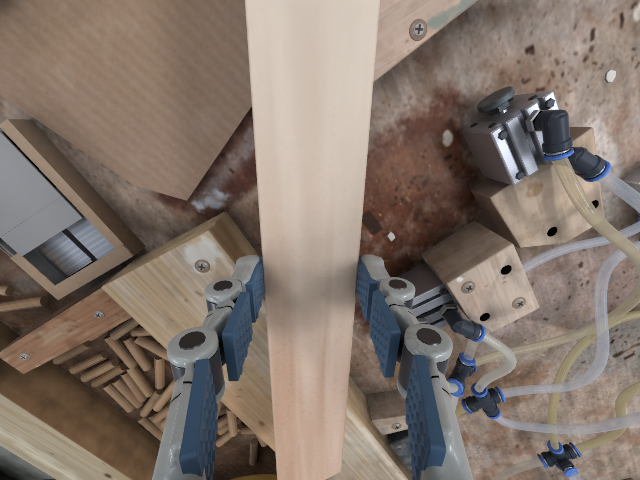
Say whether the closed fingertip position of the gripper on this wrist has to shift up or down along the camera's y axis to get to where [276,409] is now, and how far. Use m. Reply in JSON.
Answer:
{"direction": "down", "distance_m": 0.087}

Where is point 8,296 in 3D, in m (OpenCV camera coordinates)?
(-0.301, 0.055, 0.272)

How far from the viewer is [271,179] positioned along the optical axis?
4.99 inches

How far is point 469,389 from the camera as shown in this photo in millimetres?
349

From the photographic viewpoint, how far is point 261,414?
281 mm

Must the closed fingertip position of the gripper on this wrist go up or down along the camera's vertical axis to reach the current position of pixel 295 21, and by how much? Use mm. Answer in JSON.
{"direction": "up", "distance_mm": 106}

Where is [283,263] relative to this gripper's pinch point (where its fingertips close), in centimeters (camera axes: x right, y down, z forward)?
(-1.4, -1.3, 0.6)

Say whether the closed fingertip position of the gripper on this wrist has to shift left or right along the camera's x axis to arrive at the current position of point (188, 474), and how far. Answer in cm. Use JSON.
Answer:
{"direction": "left", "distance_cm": 2.4}

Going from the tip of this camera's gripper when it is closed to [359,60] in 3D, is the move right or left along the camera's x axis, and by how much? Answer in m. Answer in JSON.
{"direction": "right", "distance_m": 0.020}

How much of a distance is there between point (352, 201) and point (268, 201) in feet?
0.129

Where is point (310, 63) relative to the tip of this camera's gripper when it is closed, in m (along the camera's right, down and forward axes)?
(0.001, -0.094, -0.028)

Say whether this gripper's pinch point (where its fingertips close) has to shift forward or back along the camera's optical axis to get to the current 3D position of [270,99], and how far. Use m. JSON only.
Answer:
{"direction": "back", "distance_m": 0.023}

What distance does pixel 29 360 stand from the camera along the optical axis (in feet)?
0.829

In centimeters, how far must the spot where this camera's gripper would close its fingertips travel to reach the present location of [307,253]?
1.9

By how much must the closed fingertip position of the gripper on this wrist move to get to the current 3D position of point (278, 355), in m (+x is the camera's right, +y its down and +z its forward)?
(-0.020, 0.044, 0.030)

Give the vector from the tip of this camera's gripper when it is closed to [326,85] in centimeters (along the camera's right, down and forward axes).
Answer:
(0.7, -8.7, -2.5)

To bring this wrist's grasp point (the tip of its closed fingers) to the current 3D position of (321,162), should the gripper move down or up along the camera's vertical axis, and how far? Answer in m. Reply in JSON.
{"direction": "up", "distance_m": 0.059}

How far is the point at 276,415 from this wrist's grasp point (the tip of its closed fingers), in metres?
0.108

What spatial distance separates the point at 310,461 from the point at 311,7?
27.2cm
